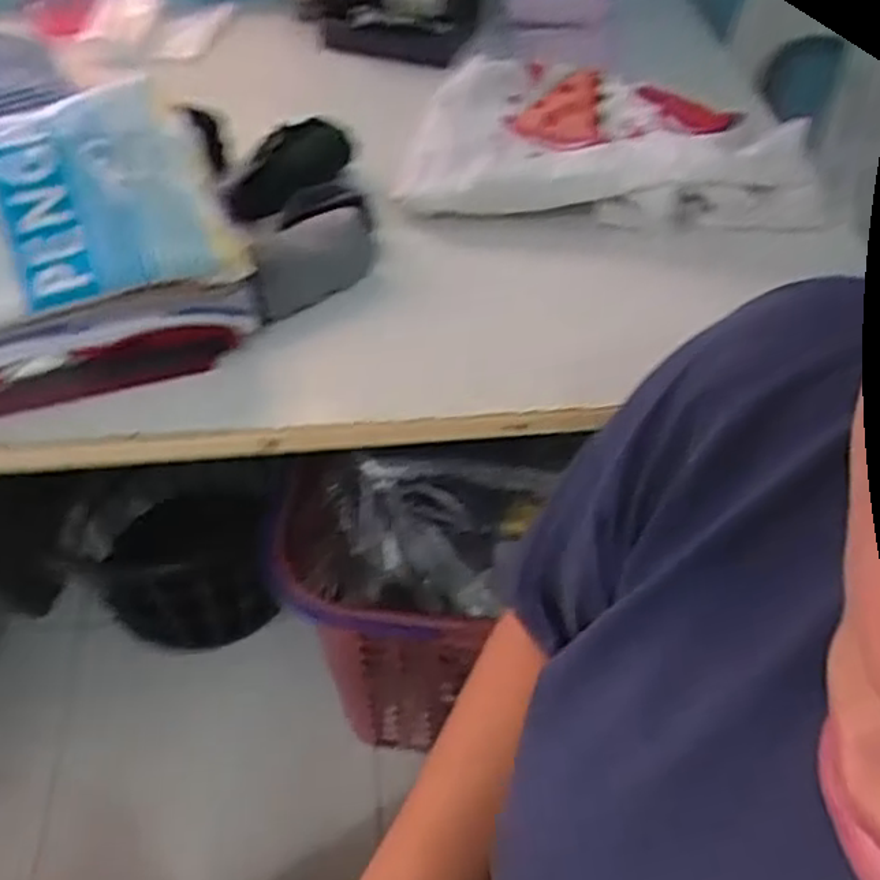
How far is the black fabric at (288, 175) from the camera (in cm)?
74.1
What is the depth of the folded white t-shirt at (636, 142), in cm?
75.1
